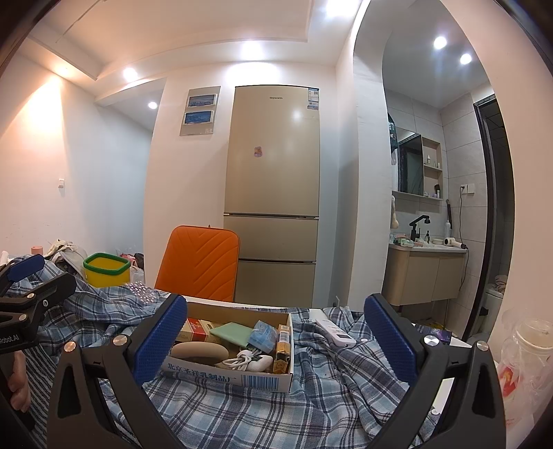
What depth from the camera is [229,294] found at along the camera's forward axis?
66.0cm

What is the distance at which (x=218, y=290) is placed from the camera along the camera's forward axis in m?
0.680

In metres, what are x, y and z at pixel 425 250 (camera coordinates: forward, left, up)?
(1.181, -1.010, -0.119)

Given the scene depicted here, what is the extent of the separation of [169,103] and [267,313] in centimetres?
210.4

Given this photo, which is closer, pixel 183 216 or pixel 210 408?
pixel 210 408

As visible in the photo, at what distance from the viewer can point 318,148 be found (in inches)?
43.66

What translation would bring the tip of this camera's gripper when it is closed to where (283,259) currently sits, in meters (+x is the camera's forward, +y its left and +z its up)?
(1.023, -0.037, -0.106)

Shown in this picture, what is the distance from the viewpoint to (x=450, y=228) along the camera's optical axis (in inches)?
59.96

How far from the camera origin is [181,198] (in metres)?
1.647

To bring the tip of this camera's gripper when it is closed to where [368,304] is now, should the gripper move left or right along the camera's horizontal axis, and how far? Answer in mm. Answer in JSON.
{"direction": "right", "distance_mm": 48}

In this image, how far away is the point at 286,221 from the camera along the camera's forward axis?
3.729 feet

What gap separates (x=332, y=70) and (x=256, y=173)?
1.433 meters

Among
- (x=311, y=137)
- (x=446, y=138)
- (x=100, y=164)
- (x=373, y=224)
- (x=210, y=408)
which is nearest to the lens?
(x=210, y=408)

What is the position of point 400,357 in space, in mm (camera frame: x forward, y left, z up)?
(65, -50, -51)

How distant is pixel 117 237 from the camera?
2.601m

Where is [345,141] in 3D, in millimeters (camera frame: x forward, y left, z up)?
(1433, -514, 688)

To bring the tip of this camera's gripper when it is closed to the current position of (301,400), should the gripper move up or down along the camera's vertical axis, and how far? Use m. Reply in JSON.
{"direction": "down", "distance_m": 0.170}

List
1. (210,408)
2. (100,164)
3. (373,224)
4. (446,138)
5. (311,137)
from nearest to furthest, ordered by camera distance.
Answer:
(210,408) → (311,137) → (373,224) → (446,138) → (100,164)

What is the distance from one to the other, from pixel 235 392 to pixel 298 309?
1.038ft

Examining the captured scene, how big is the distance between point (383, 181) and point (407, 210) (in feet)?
2.134

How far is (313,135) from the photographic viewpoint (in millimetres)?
1104

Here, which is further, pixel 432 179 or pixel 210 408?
pixel 432 179

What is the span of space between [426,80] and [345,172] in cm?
133.6

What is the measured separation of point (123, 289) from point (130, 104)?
9.821ft

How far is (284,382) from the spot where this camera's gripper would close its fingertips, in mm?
182

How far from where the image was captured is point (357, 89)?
3.732ft

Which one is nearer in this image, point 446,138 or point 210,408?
point 210,408
